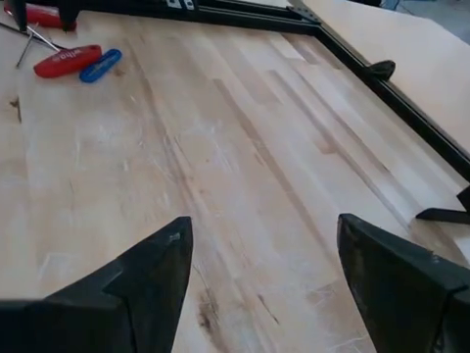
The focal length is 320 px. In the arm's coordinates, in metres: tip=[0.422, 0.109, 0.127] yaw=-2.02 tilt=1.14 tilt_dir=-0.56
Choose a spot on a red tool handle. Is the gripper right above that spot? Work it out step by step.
Red tool handle: at (70, 60)
Where the gripper would land: (199, 345)
Error right in the picture ~ -0.170 m
Error up in the picture ~ 0.260 m
Picture right, in the arm's axes = (cos(yaw), sin(yaw)) = (cos(-2.02), sin(-2.02)) = (-0.434, -0.901)
Picture up, in the arm's axes = (-sin(yaw), cos(yaw)) = (0.901, -0.434)
Move = error right * picture right + error up * picture up = -0.170 * (-0.434, -0.901) + 0.260 * (0.901, -0.434) = (0.308, 0.040) m
Goal = tip + move = (0.422, 0.109) + (0.308, 0.040) = (0.730, 0.149) m
Length of the move = sqrt(0.308**2 + 0.040**2) = 0.311 m
Lined up (within 0.02 m)? 0.311 >= 0.02, so no
